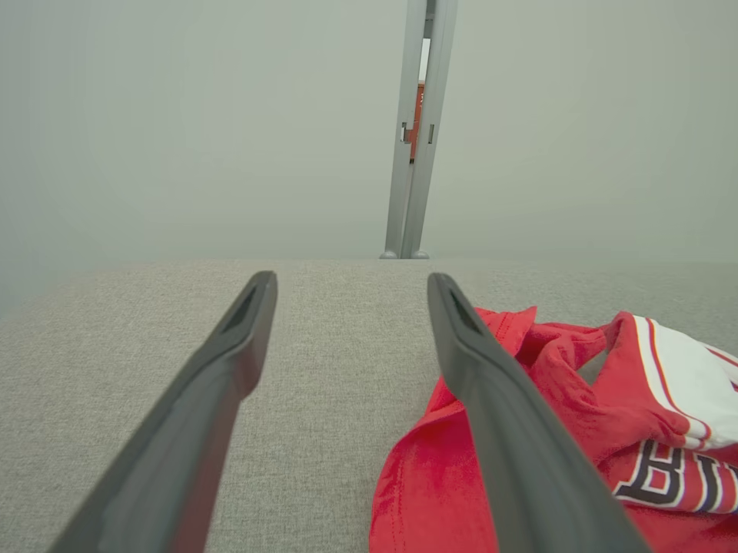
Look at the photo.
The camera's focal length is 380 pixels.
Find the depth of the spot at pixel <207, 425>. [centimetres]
6.4
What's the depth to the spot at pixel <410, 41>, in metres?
0.620
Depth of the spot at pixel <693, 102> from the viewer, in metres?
0.736
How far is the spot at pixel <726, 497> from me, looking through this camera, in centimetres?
19.7
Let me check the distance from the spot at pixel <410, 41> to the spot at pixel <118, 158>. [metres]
0.551
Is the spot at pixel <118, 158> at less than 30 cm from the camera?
No
